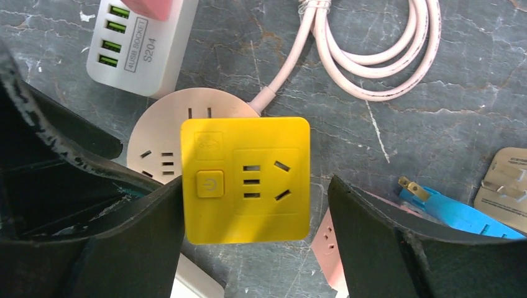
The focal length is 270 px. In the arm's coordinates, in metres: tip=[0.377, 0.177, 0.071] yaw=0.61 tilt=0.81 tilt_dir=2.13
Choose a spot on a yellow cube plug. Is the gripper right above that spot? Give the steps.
Yellow cube plug: at (245, 180)
Spot straight below the gripper: (259, 180)
Offset right in the image ~ -0.007 m
Offset up in the image ~ 0.005 m
Image right, in the arm's axes = (cos(yaw), sin(yaw)) = (cos(0.61), sin(0.61)) = (0.820, 0.573)
Image up, in the arm's axes = (-sin(yaw), cos(yaw)) = (-0.573, 0.820)
Move = offset right * image right + offset up * image up = -0.007 * (0.820, 0.573) + 0.005 * (-0.573, 0.820) = (-0.009, 0.000) m
New position = tip + move = (0.377, 0.177) + (-0.009, 0.000) = (0.368, 0.177) m
Distance to move = sqrt((-0.009)**2 + 0.000**2) = 0.009 m
Lined up (within 0.02 m)? 0.009 < 0.02, so yes
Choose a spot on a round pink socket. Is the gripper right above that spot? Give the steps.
Round pink socket: at (155, 123)
Spot straight below the gripper: (259, 180)
Offset right in the image ~ -0.067 m
Offset up in the image ~ 0.031 m
Image right, in the arm's axes = (cos(yaw), sin(yaw)) = (cos(0.61), sin(0.61)) = (0.820, 0.573)
Image up, in the arm's axes = (-sin(yaw), cos(yaw)) = (-0.573, 0.820)
Move = offset right * image right + offset up * image up = -0.067 * (0.820, 0.573) + 0.031 * (-0.573, 0.820) = (-0.073, -0.013) m
New position = tip + move = (0.377, 0.177) + (-0.073, -0.013) = (0.304, 0.164) m
Distance to move = sqrt((-0.073)**2 + (-0.013)**2) = 0.074 m
Lined up (within 0.02 m)? 0.074 >= 0.02, so no
